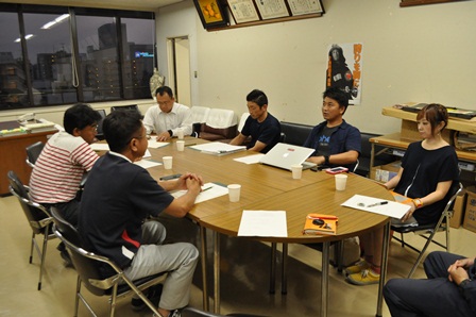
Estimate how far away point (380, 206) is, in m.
1.841
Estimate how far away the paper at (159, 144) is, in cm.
350.4
